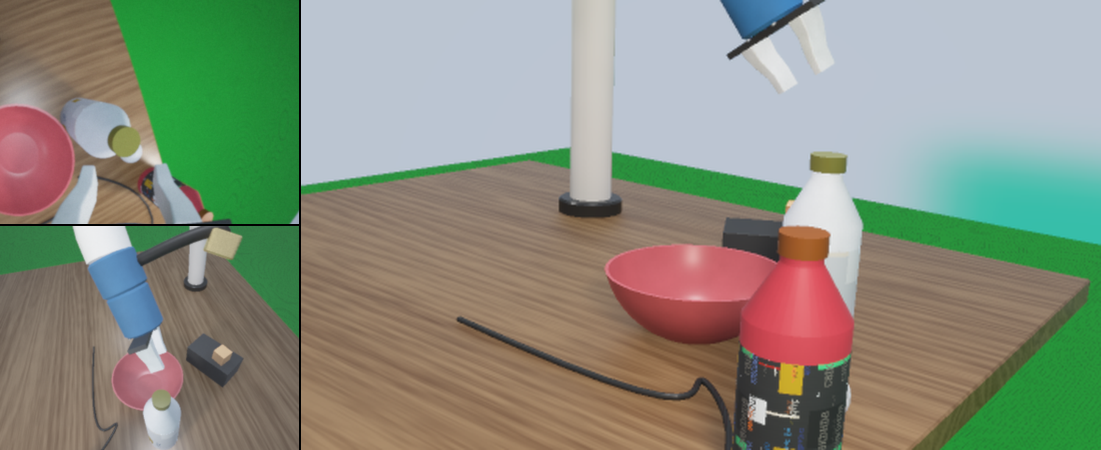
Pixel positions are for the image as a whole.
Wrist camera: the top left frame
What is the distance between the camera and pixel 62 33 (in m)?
0.327

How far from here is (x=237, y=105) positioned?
2060 mm

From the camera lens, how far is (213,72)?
1.819 meters

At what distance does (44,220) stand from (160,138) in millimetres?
1292

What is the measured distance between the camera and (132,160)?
0.381m

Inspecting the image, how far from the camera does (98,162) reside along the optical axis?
1.271 ft

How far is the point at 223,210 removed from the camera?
2.227 m

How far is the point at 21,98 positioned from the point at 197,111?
1.576 m

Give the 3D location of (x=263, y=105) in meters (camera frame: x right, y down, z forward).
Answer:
(1.340, -0.119, 2.363)

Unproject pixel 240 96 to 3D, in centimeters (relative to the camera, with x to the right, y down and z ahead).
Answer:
(90.6, -17.6, 207.7)

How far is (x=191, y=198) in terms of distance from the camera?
0.342m

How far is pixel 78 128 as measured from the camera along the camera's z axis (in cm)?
23.6
